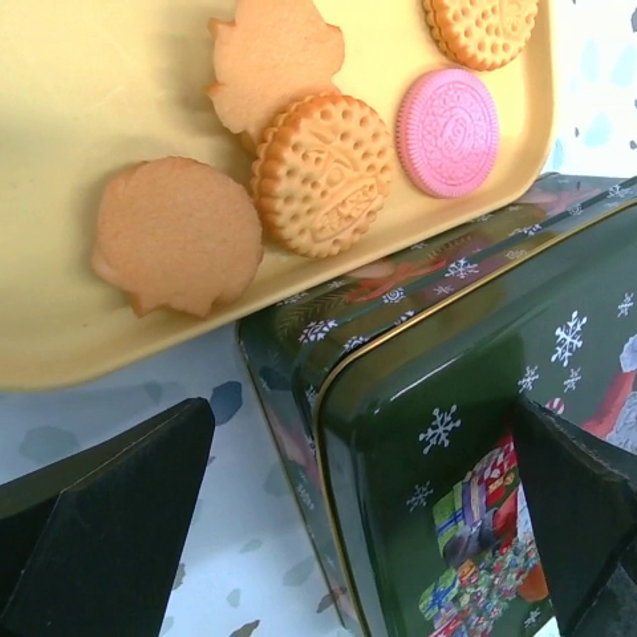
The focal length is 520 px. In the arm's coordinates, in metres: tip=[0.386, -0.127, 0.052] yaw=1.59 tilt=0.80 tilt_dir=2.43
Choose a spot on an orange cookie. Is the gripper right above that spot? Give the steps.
Orange cookie: at (324, 165)
Spot straight below the gripper: (359, 408)
Gap right in the picture: about -0.001 m
Gap up in the picture: about 0.066 m
Picture right, in the arm's axes = (cos(yaw), sin(yaw)) = (cos(1.59), sin(1.59)) = (-0.019, 1.000)
Picture up, in the arm's axes = (-sin(yaw), cos(yaw)) = (-1.000, -0.019)
Move = gap right * picture right + gap up * picture up = -0.001 * (-0.019, 1.000) + 0.066 * (-1.000, -0.019) = (-0.066, -0.002) m
Goal = tip + move = (0.386, -0.127) + (-0.066, -0.002) = (0.320, -0.129) m
Distance to move = sqrt((-0.066)^2 + (-0.002)^2) = 0.066 m
Lined up (within 0.02 m)? 0.066 >= 0.02, so no
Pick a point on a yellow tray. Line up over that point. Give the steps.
Yellow tray: at (80, 89)
Spot straight below the gripper: (359, 408)
Gap right in the picture: about -0.055 m
Gap up in the picture: about 0.083 m
Picture right, in the arm's axes = (cos(yaw), sin(yaw)) = (cos(1.59), sin(1.59)) = (-0.019, 1.000)
Picture up, in the arm's axes = (-sin(yaw), cos(yaw)) = (-1.000, -0.019)
Move = gap right * picture right + gap up * picture up = -0.055 * (-0.019, 1.000) + 0.083 * (-1.000, -0.019) = (-0.082, -0.057) m
Goal = tip + move = (0.386, -0.127) + (-0.082, -0.057) = (0.304, -0.184) m
Distance to move = sqrt((-0.082)^2 + (-0.057)^2) = 0.100 m
Lined up already (within 0.02 m)? 0.100 >= 0.02, so no
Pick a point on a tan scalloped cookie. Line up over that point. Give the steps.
Tan scalloped cookie: at (481, 33)
Spot straight below the gripper: (359, 408)
Gap right in the picture: about 0.066 m
Gap up in the picture: about 0.111 m
Picture right, in the arm's axes = (cos(yaw), sin(yaw)) = (cos(1.59), sin(1.59)) = (-0.019, 1.000)
Picture up, in the arm's axes = (-sin(yaw), cos(yaw)) = (-1.000, -0.019)
Move = gap right * picture right + gap up * picture up = 0.066 * (-0.019, 1.000) + 0.111 * (-1.000, -0.019) = (-0.112, 0.064) m
Goal = tip + move = (0.386, -0.127) + (-0.112, 0.064) = (0.274, -0.063) m
Distance to move = sqrt((-0.112)^2 + 0.064^2) = 0.129 m
Lined up already (within 0.02 m)? 0.129 >= 0.02, so no
